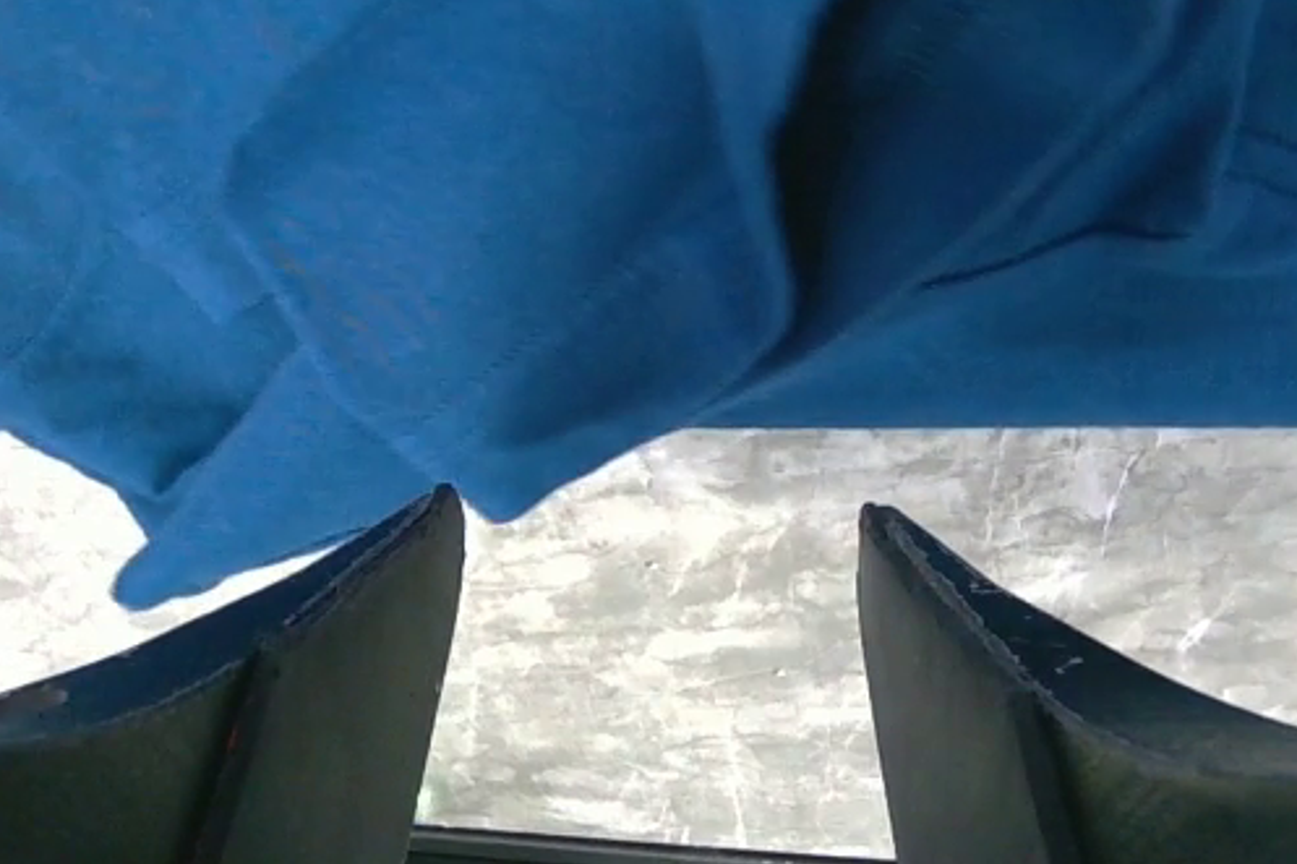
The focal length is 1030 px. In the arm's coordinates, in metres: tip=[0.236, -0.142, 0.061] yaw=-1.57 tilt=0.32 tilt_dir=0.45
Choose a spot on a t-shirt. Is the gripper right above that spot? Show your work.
T-shirt: at (364, 134)
Where the gripper would land: (682, 436)
Error right in the picture ~ -0.051 m
Error up in the picture ~ 0.045 m
Picture right, in the arm's axes = (cos(yaw), sin(yaw)) = (cos(-1.57), sin(-1.57)) = (0.001, -1.000)
Picture up, in the arm's axes = (-sin(yaw), cos(yaw)) = (1.000, 0.001)
Move = error right * picture right + error up * picture up = -0.051 * (0.001, -1.000) + 0.045 * (1.000, 0.001) = (0.045, 0.051) m
Goal = tip + move = (0.236, -0.142) + (0.045, 0.051) = (0.281, -0.091) m
Length of the move = sqrt(0.045**2 + 0.051**2) = 0.068 m
Lined up (within 0.02 m)? 0.068 >= 0.02, so no
